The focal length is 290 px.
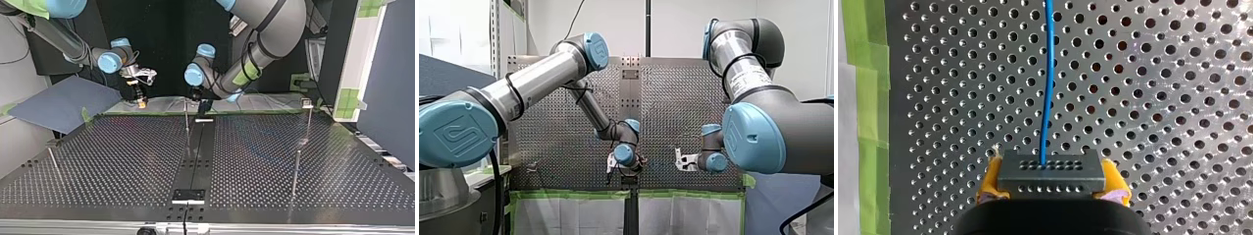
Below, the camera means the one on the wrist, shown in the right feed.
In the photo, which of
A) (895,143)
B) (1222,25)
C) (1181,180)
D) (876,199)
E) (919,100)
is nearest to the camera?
(1222,25)

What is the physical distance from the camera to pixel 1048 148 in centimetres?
30.0

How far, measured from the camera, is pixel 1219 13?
0.787ft

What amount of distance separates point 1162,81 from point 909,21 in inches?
9.83

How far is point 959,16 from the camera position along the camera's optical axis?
0.282 meters

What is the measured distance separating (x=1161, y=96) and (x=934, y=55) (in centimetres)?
22.4

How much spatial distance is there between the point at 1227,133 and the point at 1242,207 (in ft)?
0.248

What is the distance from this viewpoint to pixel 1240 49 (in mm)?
243

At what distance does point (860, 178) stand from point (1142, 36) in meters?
0.355

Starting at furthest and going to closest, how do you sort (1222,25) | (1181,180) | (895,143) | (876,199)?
(876,199) → (895,143) → (1181,180) → (1222,25)

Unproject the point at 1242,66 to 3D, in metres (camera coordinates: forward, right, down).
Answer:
(0.246, 0.163, -0.050)

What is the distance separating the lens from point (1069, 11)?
262 mm

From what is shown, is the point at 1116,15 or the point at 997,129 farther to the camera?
the point at 997,129

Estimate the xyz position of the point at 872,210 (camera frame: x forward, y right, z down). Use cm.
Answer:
(36.8, -21.7, 10.6)

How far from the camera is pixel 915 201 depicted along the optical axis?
351 mm

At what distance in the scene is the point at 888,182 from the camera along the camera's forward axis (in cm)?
35.2

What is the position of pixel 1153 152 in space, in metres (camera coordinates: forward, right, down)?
(0.280, 0.101, 0.025)

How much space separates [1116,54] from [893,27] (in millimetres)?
223

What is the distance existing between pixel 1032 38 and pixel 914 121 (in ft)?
0.518

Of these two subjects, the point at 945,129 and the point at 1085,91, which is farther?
the point at 945,129

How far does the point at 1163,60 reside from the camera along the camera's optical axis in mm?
257

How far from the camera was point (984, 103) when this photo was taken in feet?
0.986
